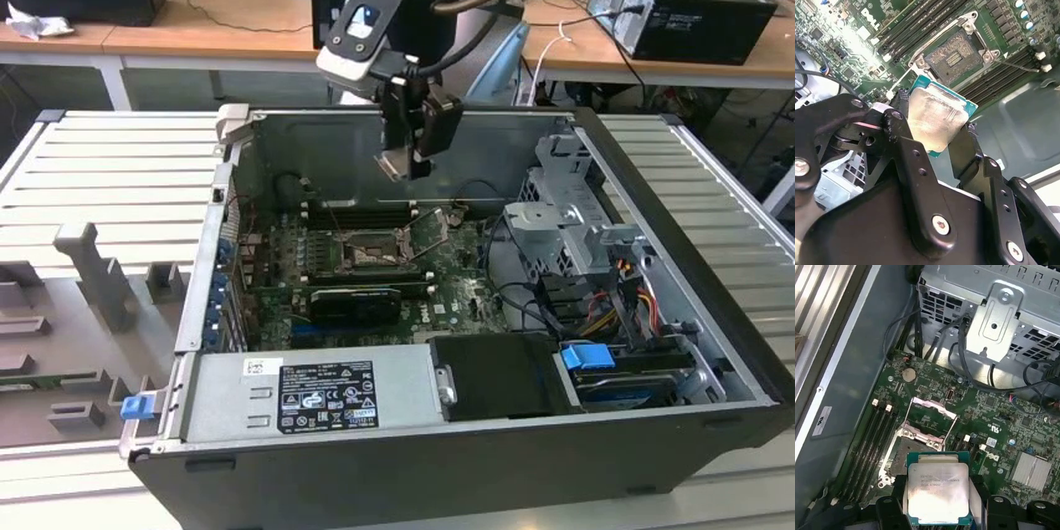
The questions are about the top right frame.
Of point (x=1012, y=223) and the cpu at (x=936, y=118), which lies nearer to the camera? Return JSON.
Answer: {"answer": "point (x=1012, y=223)"}
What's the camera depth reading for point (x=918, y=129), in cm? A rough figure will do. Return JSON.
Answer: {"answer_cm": 15}
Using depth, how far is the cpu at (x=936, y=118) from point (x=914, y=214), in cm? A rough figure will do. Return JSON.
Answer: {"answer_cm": 9}
